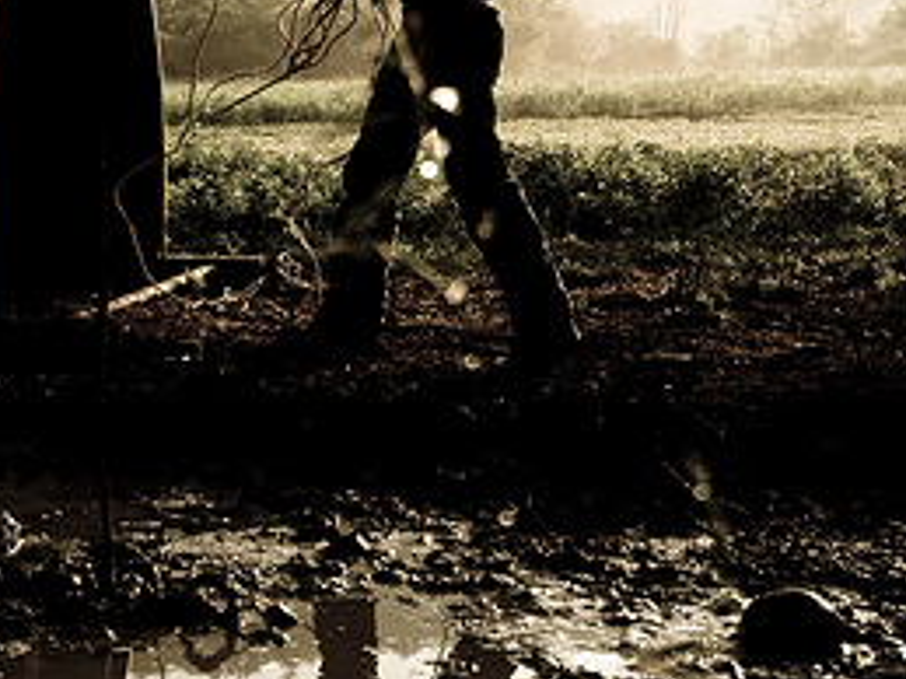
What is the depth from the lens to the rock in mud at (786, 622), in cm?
505.5
